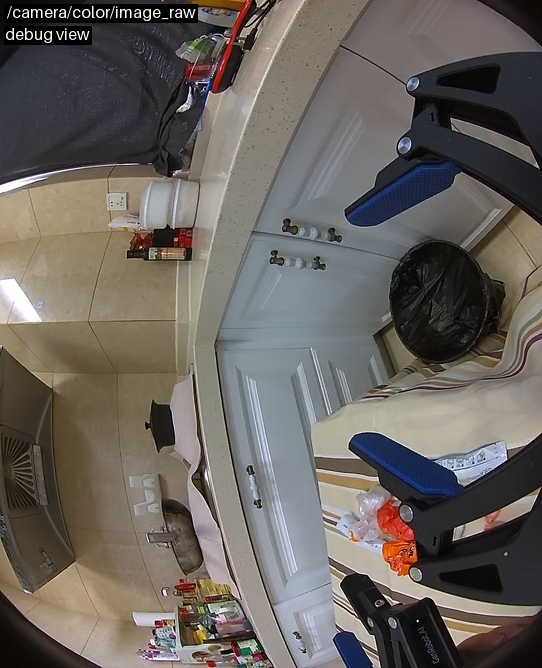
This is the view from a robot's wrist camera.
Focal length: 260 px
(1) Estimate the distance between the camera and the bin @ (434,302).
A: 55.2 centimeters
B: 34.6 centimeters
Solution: A
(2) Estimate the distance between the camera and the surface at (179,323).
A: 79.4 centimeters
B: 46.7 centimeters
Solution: A
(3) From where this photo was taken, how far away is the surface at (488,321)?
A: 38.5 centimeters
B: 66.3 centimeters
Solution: A
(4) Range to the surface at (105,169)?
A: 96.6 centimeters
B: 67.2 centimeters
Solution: B
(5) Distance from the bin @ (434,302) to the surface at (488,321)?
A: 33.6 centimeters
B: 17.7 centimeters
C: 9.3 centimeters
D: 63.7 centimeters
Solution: B
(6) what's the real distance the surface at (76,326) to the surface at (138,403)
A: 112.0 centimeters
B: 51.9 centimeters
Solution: B
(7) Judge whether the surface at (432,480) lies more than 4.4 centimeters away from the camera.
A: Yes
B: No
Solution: A
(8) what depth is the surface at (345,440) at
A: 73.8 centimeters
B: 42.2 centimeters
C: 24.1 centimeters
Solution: B
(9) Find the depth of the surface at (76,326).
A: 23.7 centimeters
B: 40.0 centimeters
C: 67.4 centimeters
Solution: C
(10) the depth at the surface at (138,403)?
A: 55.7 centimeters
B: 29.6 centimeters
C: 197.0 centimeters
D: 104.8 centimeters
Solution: D
